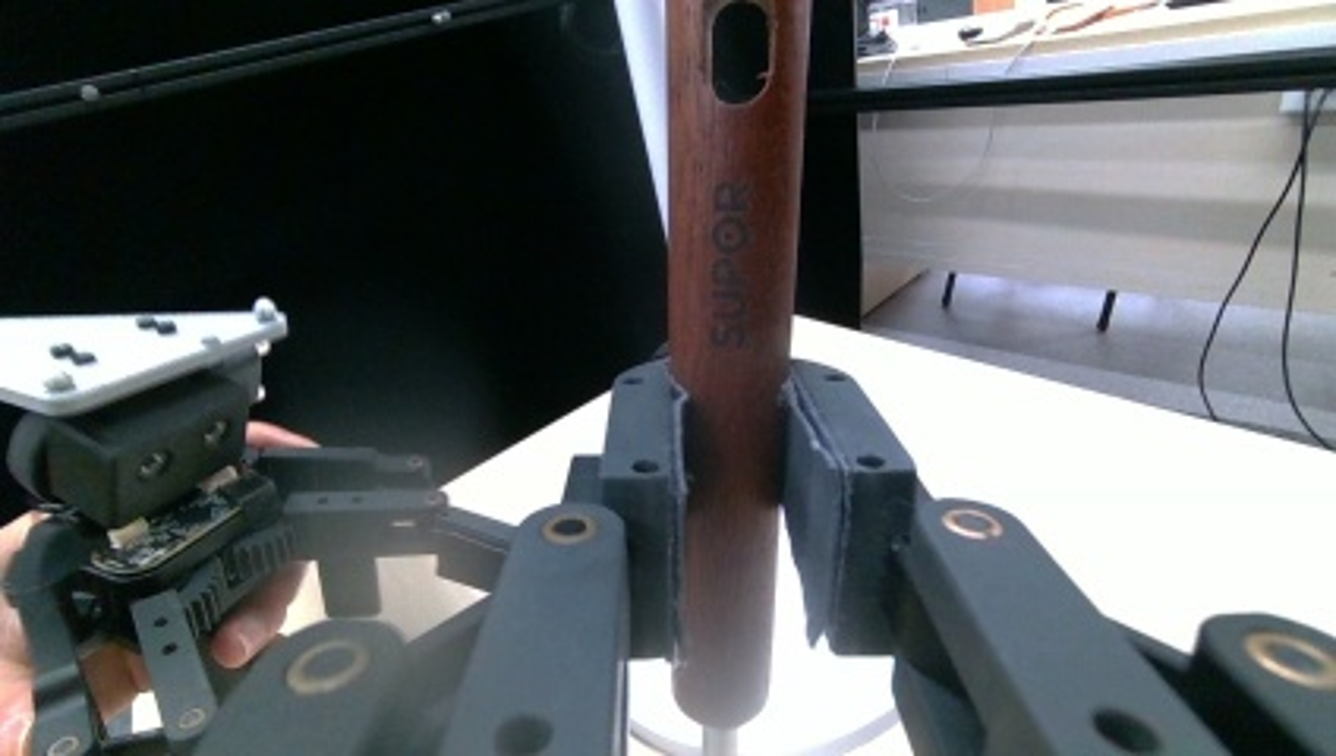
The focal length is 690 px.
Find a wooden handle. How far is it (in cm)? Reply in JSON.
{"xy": [735, 39], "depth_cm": 8.4}
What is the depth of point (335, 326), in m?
0.99
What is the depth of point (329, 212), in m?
0.95
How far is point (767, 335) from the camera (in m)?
0.09
